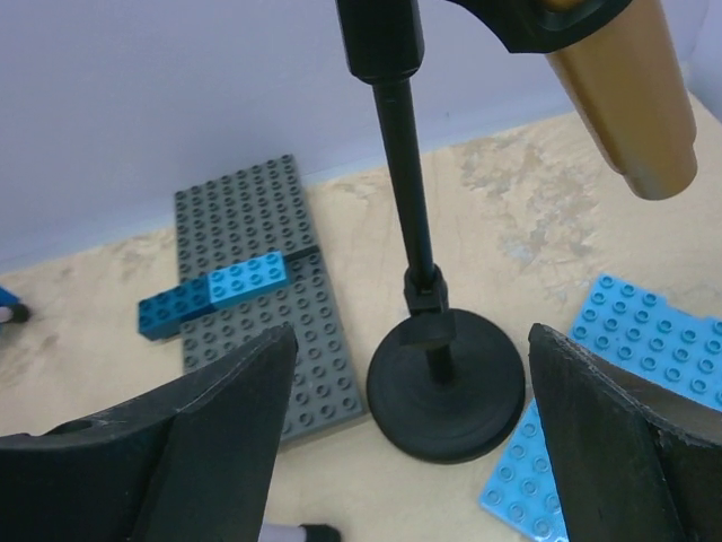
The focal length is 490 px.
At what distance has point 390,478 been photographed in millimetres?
328

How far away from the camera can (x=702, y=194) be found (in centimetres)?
39.4

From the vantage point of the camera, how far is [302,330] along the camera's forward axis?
38.9 cm

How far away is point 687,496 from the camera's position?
0.059 meters

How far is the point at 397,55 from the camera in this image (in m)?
0.136

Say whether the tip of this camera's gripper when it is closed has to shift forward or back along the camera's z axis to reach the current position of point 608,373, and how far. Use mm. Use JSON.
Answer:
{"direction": "back", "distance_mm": 50}

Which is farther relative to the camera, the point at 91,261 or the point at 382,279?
the point at 91,261

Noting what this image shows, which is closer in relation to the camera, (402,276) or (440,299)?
(440,299)

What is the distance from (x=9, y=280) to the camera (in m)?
0.532

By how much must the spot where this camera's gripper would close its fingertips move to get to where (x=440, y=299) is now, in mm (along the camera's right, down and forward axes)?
(24, -15, 82)

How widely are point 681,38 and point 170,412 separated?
594 mm

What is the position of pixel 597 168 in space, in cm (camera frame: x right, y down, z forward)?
(22.1, -9.6, 43.7)

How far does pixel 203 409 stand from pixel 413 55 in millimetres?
106

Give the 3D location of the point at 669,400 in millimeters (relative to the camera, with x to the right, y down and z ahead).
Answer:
(56, 23, 82)

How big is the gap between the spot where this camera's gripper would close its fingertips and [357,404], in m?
0.205

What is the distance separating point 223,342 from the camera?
0.401 m

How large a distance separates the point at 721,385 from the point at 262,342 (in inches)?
12.13

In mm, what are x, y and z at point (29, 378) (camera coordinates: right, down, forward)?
(-285, 94, 452)

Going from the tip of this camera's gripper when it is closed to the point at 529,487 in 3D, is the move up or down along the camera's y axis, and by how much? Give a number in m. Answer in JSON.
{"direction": "down", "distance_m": 0.104}

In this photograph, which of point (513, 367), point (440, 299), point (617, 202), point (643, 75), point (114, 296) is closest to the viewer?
point (643, 75)

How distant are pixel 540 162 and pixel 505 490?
0.304 meters

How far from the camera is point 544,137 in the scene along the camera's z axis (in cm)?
47.5

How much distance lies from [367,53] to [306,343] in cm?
27.4

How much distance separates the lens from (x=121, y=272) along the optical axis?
1.644 feet

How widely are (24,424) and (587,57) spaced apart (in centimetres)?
48.5

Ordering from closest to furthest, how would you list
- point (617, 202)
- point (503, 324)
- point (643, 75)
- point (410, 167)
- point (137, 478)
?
point (137, 478), point (643, 75), point (410, 167), point (503, 324), point (617, 202)

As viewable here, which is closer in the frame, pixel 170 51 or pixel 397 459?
pixel 397 459
